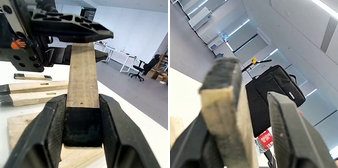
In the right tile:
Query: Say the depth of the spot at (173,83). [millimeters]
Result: 418
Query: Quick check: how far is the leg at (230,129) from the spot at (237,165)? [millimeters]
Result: 23
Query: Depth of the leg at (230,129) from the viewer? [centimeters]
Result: 6.0
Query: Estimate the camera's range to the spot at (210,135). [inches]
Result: 2.3
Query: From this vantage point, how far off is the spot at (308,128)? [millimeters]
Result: 58
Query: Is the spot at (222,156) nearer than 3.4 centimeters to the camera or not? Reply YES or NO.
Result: NO
